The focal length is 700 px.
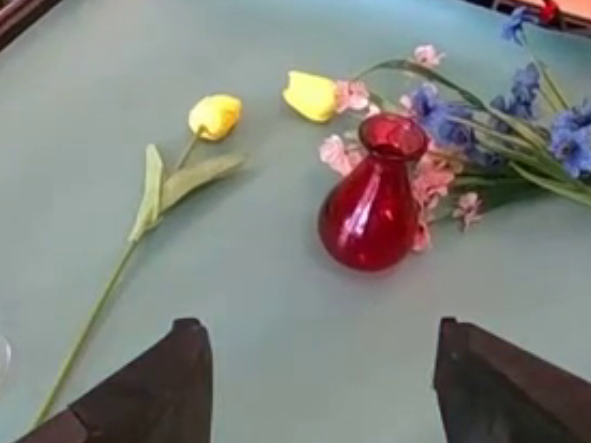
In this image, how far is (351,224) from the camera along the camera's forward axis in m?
0.460

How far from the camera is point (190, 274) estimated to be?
1.511ft

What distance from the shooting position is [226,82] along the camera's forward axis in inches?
23.74

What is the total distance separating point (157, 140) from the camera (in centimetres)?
54.3

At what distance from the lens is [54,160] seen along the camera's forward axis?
1.688ft

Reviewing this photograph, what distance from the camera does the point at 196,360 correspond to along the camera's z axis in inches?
3.52

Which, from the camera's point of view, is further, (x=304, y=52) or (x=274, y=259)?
(x=304, y=52)

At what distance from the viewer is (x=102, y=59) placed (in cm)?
60.3

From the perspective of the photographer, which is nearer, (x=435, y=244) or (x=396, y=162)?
(x=396, y=162)

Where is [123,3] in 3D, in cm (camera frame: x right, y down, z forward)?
(-16.7, -21.1, 66.7)

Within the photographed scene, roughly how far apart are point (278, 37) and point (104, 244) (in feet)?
0.965

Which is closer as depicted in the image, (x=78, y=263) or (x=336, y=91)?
(x=78, y=263)

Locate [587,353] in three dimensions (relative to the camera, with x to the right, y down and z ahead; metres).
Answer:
(0.191, 0.087, 0.462)

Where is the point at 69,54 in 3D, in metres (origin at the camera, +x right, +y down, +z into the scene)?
(-0.198, -0.146, 0.602)

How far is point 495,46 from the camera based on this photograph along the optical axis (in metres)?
0.687

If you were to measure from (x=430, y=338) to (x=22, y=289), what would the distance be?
0.263m

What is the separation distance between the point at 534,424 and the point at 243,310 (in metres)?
0.376

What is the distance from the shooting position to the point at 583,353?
0.462 meters

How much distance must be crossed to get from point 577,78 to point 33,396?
55.8 centimetres

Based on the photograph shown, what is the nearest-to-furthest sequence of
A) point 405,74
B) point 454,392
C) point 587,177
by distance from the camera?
point 454,392
point 587,177
point 405,74

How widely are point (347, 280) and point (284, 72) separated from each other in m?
0.235

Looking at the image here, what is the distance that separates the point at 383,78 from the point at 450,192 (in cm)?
15.4

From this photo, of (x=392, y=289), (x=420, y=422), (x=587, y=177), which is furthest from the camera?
(x=587, y=177)
